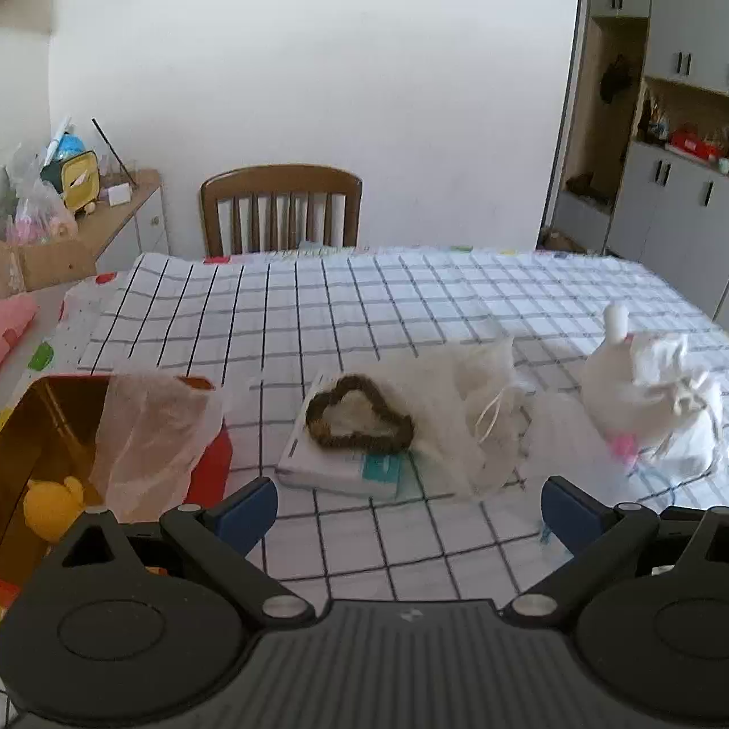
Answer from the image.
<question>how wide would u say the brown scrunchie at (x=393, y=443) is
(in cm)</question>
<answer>5.4 centimetres</answer>
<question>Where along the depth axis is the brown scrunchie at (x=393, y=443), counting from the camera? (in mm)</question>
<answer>303 millimetres</answer>
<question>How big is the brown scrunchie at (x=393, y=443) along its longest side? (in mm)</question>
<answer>78 millimetres</answer>
